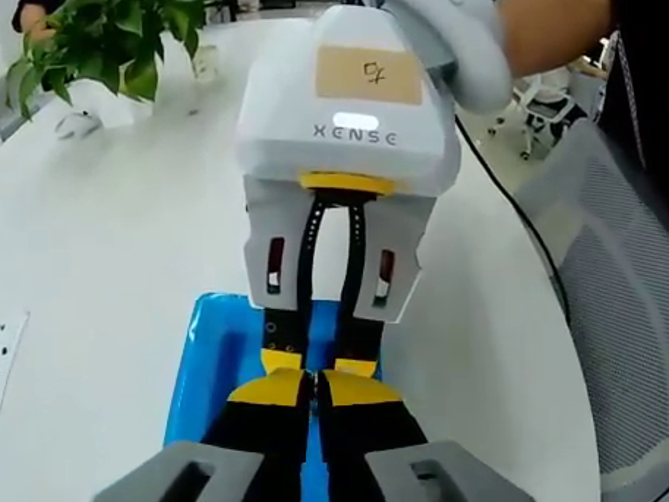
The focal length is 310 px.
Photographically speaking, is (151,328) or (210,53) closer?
(151,328)

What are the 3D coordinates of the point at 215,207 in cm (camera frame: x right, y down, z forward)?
(-13.2, -4.8, 32.6)

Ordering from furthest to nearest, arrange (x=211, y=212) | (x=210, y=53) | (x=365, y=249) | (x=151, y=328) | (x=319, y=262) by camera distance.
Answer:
(x=210, y=53), (x=211, y=212), (x=319, y=262), (x=151, y=328), (x=365, y=249)

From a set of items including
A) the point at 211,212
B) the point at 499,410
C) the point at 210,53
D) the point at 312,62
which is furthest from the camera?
the point at 210,53

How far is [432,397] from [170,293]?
0.239m

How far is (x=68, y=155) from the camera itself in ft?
1.280

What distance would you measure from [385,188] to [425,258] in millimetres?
232

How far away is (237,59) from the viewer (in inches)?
27.67

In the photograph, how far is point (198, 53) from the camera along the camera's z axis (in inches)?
19.82

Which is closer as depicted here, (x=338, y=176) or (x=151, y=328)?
(x=338, y=176)

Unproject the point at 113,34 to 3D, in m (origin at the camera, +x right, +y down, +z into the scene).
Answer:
(-0.314, -0.308, 0.274)

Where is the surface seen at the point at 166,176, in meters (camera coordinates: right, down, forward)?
(-0.221, -0.097, 0.356)

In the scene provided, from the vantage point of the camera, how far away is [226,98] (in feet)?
1.682

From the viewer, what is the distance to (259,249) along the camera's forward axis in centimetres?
14.3

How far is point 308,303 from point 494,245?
0.253 metres

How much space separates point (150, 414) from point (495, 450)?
0.265 meters

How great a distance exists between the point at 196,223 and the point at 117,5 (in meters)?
0.348

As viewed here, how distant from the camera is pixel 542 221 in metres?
0.339

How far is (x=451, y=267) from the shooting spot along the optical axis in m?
0.293

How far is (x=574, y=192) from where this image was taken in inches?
11.59

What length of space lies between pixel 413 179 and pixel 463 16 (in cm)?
4.9

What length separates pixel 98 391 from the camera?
0.592 feet

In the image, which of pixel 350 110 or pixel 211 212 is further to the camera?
pixel 211 212
